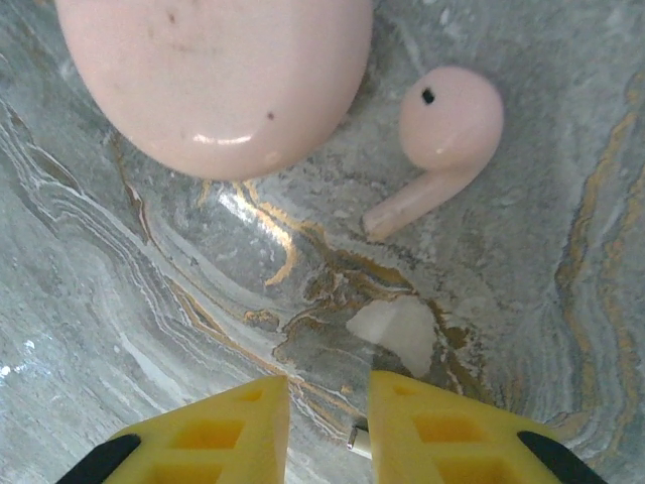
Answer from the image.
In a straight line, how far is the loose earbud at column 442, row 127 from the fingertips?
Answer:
approximately 65 millimetres
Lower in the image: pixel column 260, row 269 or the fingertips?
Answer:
the fingertips
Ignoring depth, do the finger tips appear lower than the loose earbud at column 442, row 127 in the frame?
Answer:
yes
